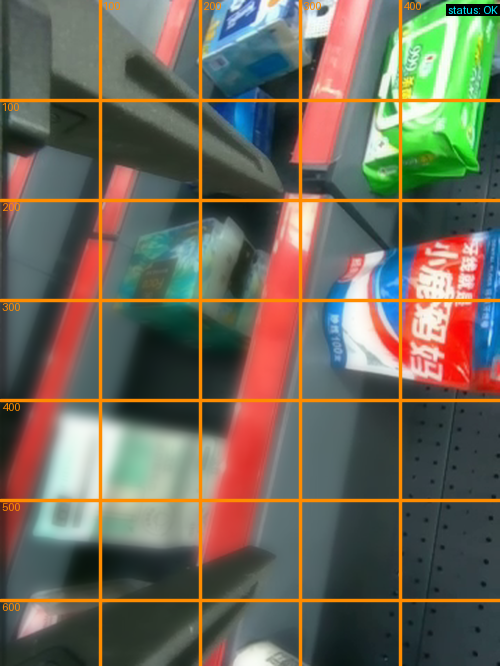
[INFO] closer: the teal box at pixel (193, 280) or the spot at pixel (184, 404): teal box at pixel (193, 280)
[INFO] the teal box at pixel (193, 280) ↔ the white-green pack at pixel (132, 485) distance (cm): 30.5
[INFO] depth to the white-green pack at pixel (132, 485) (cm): 64.7
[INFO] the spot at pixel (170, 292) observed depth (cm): 59.9
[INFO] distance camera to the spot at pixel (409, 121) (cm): 44.1
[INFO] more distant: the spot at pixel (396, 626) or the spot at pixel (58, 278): spot at pixel (58, 278)
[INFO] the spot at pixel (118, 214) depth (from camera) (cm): 67.7
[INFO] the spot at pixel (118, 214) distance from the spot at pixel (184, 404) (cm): 32.9
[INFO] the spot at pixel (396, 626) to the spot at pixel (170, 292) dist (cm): 49.0
